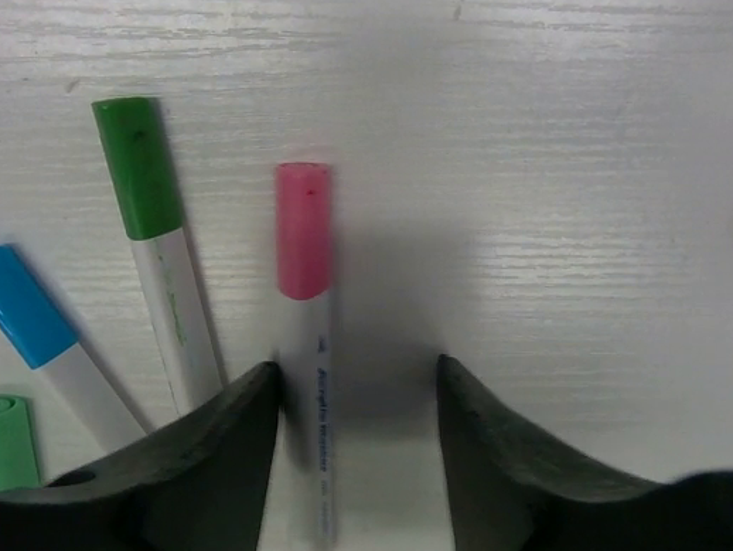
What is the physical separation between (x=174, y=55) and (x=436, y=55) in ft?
0.19

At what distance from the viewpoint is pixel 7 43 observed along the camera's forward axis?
0.405ft

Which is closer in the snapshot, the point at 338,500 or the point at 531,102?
the point at 531,102

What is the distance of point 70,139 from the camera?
13.0cm

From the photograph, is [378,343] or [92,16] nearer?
[92,16]

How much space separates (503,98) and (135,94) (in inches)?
3.23

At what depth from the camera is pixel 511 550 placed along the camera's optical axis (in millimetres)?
65

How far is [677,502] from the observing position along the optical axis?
0.04 meters

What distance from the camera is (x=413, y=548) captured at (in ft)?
0.55

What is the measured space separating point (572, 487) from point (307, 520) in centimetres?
11.5

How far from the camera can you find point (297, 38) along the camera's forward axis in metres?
0.12

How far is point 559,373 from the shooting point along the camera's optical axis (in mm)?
148

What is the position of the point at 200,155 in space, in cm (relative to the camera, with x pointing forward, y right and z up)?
(13.1, -3.8, 2.8)

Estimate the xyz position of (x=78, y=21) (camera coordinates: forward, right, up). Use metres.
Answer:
(0.122, -0.062, 0.054)

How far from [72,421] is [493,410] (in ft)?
0.39

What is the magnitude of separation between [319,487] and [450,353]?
55mm

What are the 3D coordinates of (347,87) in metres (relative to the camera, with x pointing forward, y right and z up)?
(0.126, -0.004, 0.042)

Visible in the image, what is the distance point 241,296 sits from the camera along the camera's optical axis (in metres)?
0.14

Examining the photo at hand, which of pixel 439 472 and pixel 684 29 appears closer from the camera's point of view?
pixel 684 29

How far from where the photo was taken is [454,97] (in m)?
0.13

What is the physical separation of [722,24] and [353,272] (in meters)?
0.10
